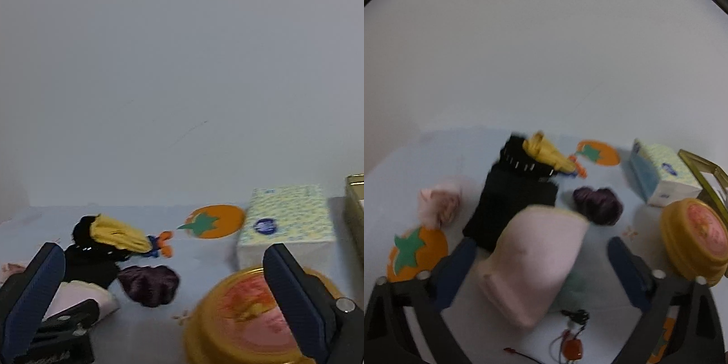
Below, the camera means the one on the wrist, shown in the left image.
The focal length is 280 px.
camera-to-point at column 82, row 205 distance (cm) = 54.0
depth of the point at column 49, row 155 (cm) = 50.8
depth at the point at column 31, row 52 (cm) = 43.0
the point at column 9, row 45 depth value (cm) = 43.4
distance camera to the point at column 81, row 81 (cm) = 43.2
sensor-to-point at column 1, row 145 distance (cm) = 53.1
